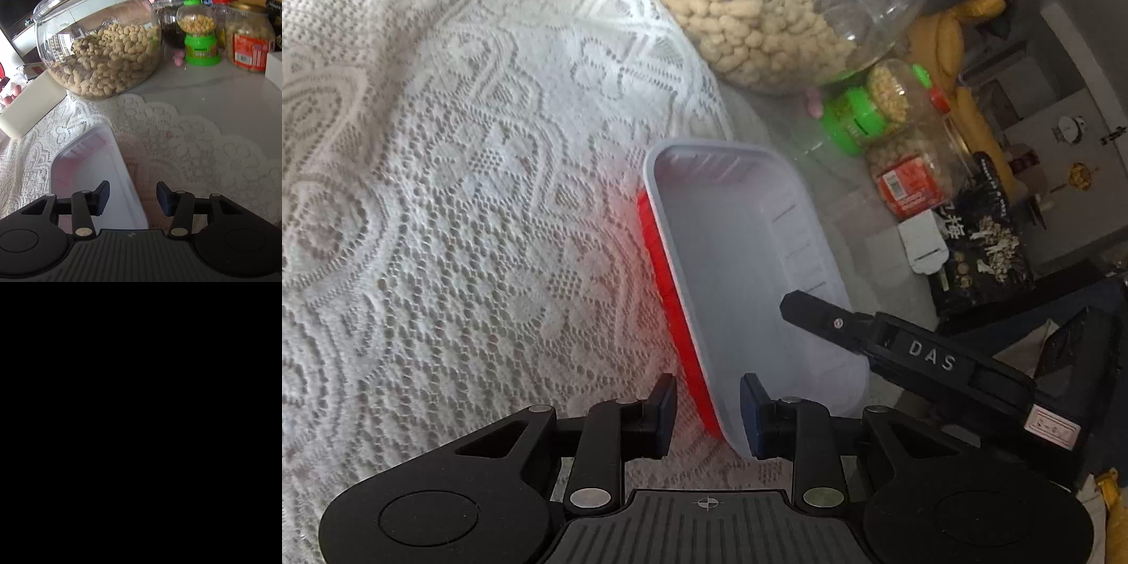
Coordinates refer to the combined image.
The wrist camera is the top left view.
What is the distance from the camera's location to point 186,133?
0.687ft

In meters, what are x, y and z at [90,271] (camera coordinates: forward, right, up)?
(0.035, -0.014, -0.039)

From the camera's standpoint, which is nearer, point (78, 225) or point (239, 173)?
point (78, 225)

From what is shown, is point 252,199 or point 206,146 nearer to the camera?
point 252,199

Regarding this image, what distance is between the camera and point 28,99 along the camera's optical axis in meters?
0.317

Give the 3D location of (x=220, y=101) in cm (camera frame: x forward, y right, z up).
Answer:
(22.5, 12.4, 6.1)

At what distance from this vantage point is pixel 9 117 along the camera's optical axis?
0.300 m

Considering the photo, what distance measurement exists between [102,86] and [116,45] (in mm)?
108

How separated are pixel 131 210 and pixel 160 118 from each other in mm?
139

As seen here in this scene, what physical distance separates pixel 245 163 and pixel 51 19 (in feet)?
1.286

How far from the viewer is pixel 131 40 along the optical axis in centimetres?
29.3

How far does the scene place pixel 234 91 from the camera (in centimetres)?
23.0

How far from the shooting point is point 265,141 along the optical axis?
164 mm

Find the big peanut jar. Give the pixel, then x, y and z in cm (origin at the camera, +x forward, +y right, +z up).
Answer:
(99, 58), at (29.0, -8.1, 16.7)

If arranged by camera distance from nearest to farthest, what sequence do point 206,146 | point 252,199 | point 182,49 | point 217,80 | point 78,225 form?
1. point 78,225
2. point 252,199
3. point 206,146
4. point 217,80
5. point 182,49

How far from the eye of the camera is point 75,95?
310mm

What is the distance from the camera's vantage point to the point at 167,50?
1.229ft

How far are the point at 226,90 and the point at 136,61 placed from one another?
6.47 inches
